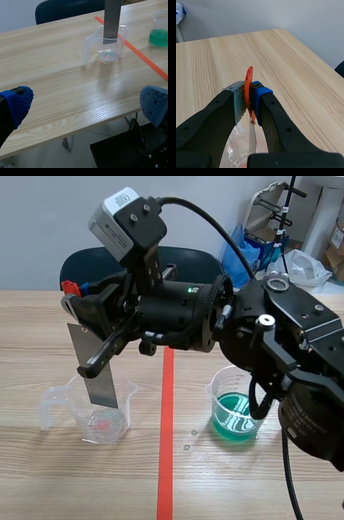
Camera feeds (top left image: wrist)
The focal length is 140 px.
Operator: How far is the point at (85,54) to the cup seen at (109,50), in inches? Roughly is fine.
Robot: 3
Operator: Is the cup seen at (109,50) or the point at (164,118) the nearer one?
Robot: point at (164,118)
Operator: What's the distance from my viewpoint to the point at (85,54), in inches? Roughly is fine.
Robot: 16
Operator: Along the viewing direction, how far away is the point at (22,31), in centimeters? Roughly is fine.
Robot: 63
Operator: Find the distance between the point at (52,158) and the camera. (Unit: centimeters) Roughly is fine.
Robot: 92
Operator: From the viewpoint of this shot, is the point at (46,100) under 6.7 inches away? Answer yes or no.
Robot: no
